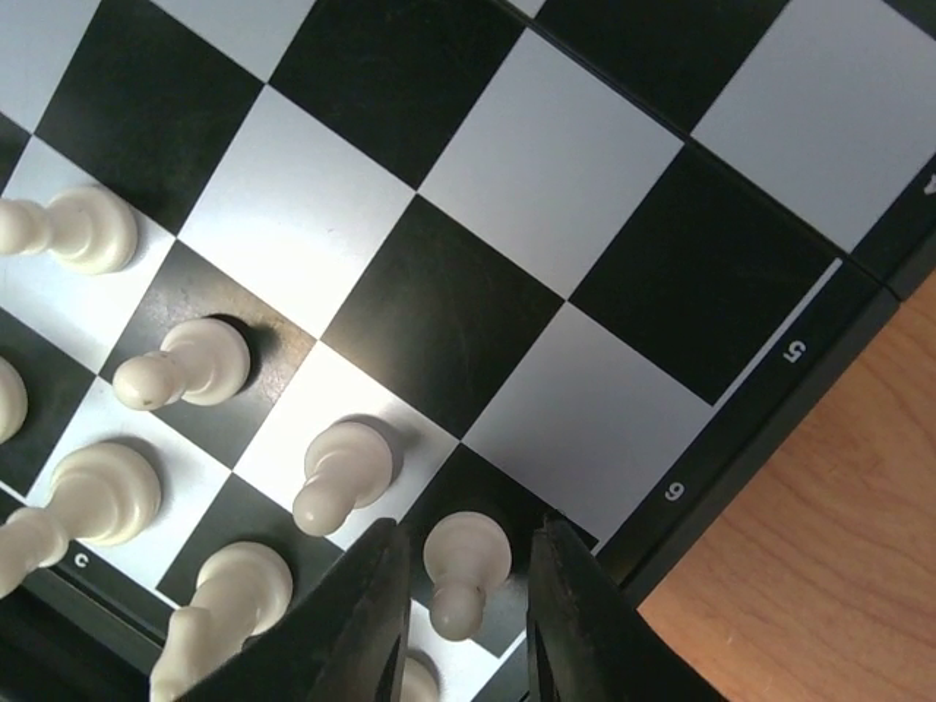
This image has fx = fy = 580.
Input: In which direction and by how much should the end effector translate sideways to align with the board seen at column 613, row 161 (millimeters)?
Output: Right by 22 millimeters.
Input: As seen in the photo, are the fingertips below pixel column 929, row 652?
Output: No.
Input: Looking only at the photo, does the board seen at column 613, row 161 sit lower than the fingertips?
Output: No.
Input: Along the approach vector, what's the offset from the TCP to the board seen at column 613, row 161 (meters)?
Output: About 0.03 meters.
